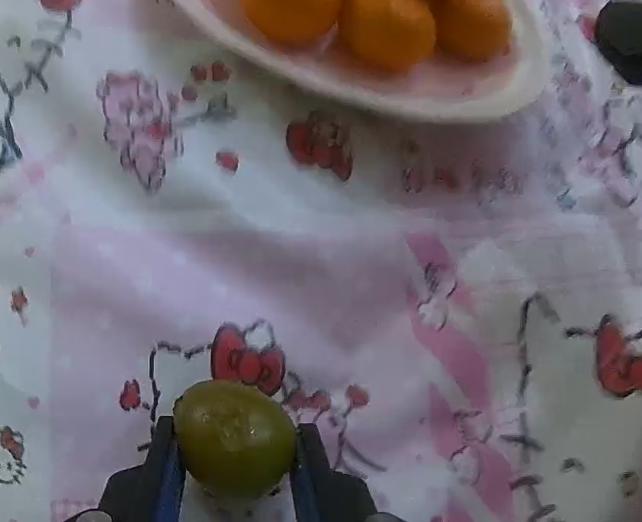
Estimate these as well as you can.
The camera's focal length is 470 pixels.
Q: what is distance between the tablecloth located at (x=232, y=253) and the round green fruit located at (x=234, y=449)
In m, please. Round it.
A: 0.07
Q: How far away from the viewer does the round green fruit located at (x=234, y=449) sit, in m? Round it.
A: 0.10
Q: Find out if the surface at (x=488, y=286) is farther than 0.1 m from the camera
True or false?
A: True
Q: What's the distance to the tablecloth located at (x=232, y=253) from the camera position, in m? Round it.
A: 0.15
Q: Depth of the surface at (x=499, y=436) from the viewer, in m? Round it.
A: 0.15
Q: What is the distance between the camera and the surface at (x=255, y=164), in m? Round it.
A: 0.16
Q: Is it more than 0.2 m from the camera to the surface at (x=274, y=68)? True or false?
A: False
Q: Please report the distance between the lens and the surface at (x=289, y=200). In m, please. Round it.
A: 0.16
